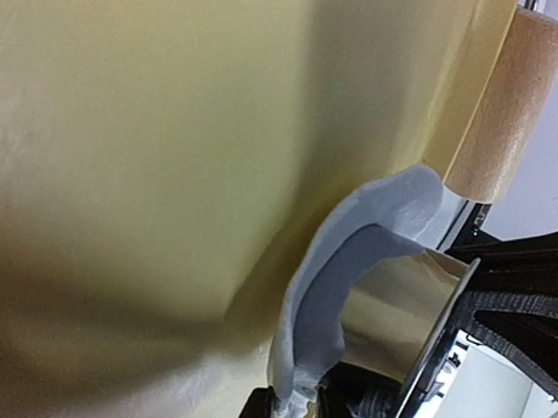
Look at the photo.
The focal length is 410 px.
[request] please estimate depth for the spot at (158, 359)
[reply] Its depth is about 2.8 in.
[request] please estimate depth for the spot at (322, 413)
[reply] Its depth is about 3.2 in.
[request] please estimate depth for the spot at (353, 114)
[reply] Its depth is about 3.5 in.
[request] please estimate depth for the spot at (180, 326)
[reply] Its depth is about 2.9 in.
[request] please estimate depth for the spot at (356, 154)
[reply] Its depth is about 4.0 in.
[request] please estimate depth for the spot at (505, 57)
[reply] Its depth is about 5.9 in.
